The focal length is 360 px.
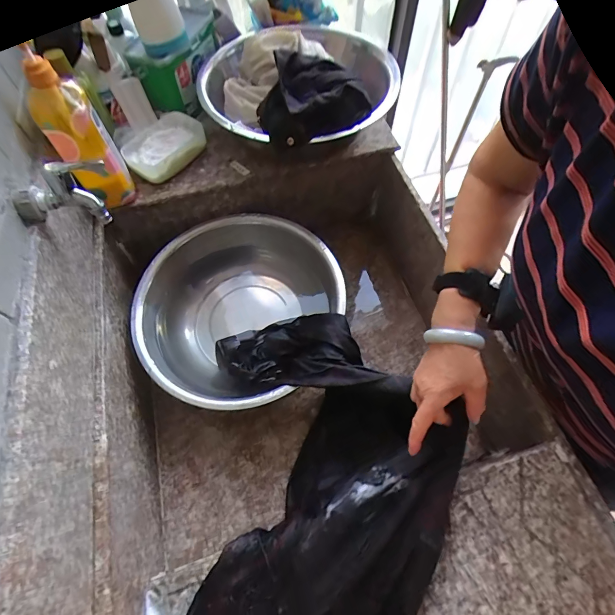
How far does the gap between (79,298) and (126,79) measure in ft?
1.55

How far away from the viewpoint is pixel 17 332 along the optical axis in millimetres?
390

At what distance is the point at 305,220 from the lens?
86.7 centimetres

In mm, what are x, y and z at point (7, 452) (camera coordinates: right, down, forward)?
(-273, 133, 330)

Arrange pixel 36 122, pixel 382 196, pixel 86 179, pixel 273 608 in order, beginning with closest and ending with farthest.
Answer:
pixel 273 608
pixel 36 122
pixel 86 179
pixel 382 196

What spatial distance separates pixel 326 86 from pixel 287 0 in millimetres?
451

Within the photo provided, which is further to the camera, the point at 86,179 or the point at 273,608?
the point at 86,179

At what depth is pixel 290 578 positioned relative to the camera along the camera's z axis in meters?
0.45

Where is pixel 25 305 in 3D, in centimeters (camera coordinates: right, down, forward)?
(-31.6, -0.2, 40.6)

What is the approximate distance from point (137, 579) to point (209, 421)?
254 mm

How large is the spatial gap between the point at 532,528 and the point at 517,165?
0.43 m

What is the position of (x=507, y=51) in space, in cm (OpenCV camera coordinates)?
(66.0, -84.6, 119.7)

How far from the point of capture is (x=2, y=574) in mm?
289

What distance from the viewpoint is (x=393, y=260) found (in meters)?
0.83

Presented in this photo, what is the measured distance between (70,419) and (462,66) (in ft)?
4.73

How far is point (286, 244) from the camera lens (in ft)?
2.40

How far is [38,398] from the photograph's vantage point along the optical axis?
376 mm

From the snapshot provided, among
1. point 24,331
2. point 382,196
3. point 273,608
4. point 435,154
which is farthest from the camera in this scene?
point 435,154

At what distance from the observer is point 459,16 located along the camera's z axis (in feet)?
2.94

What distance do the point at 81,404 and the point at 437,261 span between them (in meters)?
0.57

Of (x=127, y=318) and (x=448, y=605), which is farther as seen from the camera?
(x=127, y=318)

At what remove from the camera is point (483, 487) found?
0.46 meters

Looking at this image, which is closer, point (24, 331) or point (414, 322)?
point (24, 331)
